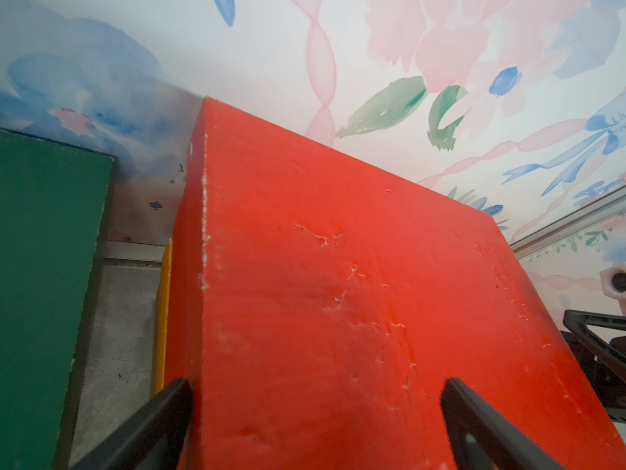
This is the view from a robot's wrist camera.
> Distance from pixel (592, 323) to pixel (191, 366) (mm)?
306 mm.
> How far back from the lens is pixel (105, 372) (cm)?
24.0 cm.
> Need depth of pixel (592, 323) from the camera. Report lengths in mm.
216 mm.
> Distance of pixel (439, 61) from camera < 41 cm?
Yes.
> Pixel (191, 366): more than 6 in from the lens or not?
No.
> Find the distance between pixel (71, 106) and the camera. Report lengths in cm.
19.4 cm.
